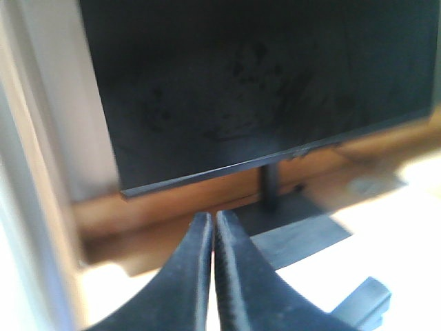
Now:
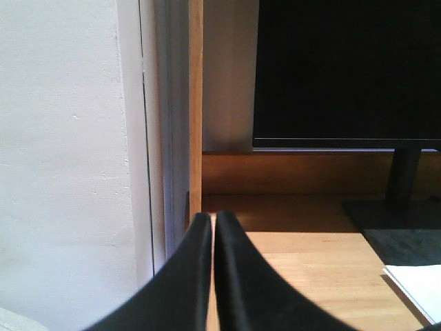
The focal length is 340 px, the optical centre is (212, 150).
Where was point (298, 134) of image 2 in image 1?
[164, 176]
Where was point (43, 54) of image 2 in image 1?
out of view
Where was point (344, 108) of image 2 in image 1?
[200, 142]
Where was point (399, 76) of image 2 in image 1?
[240, 105]
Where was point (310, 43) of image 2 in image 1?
[153, 90]
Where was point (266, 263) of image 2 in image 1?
on the gripper
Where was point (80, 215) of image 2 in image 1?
out of view
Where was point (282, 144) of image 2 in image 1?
[152, 189]
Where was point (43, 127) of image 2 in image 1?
out of view
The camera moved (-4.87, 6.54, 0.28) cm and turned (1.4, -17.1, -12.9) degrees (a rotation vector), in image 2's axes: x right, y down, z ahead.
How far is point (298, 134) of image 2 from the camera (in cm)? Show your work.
In image 1: (164, 176)
Lens distortion: small
With the camera's turn undone = (164, 176) rotated by (-1.4, 17.1, 12.9) degrees = (260, 184)
Shift in y = 184 - 134 = 50 px
Pixels from centre = 184 - 150 = 34 px
Depth = (focal length * move down - pixels from centre * move ahead) / shift = (340 * 6.54 - 34 * 0.28) / 50 = (2223.6 - 9.52) / 50 = 2214.08 / 50 = 44.3 cm
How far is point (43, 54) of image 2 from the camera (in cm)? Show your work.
In image 1: out of view, so can't triangulate
Depth by eye: about 34.5 cm
